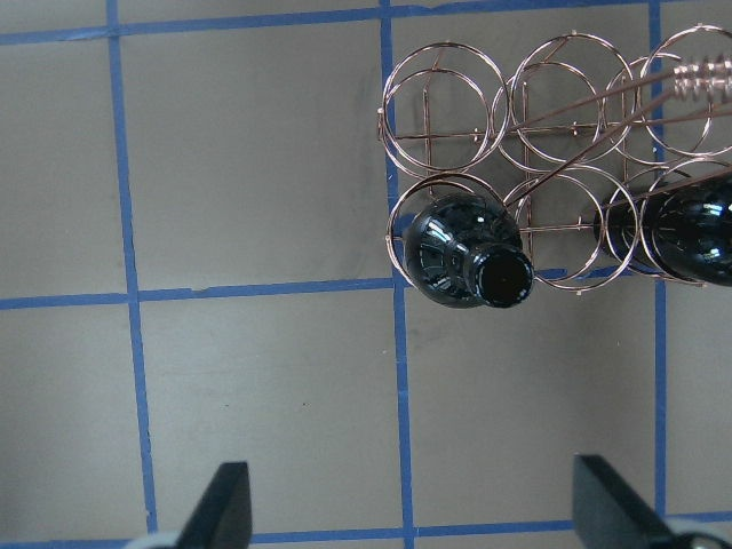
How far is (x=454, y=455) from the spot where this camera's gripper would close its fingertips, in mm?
362

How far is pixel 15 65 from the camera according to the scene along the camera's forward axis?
1.555 feet

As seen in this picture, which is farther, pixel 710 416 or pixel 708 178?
pixel 710 416

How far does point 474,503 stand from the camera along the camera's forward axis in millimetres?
501

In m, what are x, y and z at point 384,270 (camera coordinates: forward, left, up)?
(0.485, -0.011, 0.000)

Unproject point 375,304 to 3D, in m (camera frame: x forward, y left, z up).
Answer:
(0.487, -0.003, -0.031)

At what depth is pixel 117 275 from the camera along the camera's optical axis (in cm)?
48.8

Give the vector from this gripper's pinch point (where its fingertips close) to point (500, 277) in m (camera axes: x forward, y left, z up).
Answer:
(0.069, -0.044, 0.057)

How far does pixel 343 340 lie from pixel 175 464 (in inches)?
7.90

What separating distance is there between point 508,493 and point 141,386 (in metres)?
0.360

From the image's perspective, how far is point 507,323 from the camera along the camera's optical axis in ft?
1.597

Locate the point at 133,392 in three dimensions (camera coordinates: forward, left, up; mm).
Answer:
(496, 225, -115)

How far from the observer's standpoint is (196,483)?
1.648 feet

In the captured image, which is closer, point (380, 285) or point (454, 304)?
point (454, 304)

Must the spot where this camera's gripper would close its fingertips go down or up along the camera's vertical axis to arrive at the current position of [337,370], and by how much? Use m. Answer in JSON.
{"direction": "down", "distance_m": 0.032}

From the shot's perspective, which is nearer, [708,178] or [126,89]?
[708,178]

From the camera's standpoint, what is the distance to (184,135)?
47.7 cm

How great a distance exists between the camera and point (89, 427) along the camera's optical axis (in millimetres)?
499

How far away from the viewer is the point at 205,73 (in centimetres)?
47.3

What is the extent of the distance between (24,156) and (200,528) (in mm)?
491

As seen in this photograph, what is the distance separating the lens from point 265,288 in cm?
48.7

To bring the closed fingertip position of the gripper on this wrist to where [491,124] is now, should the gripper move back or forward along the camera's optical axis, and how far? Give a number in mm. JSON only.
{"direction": "forward", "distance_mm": 265}

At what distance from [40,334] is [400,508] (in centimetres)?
37.6

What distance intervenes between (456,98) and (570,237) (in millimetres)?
161

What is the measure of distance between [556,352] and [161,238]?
1.241 feet
